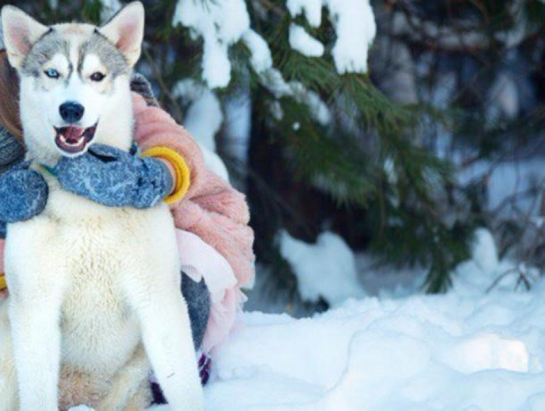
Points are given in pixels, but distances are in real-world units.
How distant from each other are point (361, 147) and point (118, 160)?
5.07m

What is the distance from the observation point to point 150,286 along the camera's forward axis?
5.18 metres

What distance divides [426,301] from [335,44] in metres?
1.29

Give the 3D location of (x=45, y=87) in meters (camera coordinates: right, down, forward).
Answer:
(-0.61, -0.32, 5.12)

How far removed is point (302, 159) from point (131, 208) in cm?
394

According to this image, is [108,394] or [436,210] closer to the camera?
[108,394]

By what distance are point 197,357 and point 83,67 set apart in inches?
53.2

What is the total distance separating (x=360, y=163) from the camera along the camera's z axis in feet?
32.5

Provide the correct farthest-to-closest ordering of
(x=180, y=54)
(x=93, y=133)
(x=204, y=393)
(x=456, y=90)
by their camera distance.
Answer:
(x=456, y=90)
(x=180, y=54)
(x=204, y=393)
(x=93, y=133)

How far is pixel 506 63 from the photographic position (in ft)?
39.9

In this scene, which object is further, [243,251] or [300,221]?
[300,221]

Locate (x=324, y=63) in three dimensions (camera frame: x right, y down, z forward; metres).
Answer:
(0.21, -0.59, 7.91)

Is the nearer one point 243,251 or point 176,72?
point 243,251

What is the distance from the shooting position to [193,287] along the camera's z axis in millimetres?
5908

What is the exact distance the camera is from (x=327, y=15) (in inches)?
317

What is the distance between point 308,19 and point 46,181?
258 cm

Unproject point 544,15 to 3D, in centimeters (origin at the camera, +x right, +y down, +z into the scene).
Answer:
(134, -94, 937)

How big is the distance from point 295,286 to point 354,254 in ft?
9.28

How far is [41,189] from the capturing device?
5.12m

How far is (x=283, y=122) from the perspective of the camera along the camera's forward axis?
9131 millimetres

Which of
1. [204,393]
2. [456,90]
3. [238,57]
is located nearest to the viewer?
[204,393]

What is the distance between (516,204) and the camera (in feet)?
42.6

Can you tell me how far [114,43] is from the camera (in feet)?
17.9
